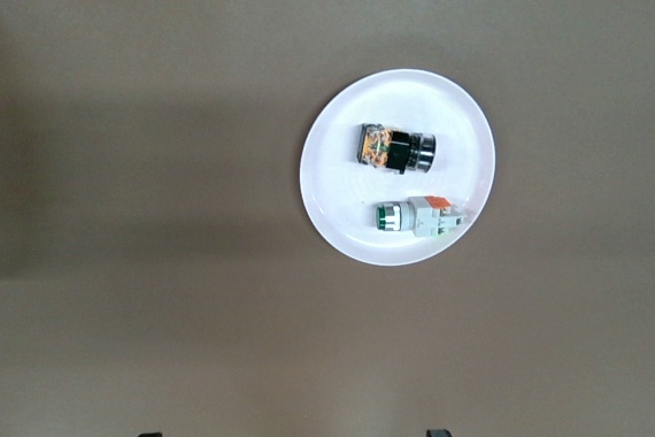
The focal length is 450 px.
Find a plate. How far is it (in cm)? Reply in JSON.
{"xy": [411, 100], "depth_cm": 39.5}
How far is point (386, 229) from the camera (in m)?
0.423
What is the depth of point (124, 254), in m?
0.452
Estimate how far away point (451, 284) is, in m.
0.489
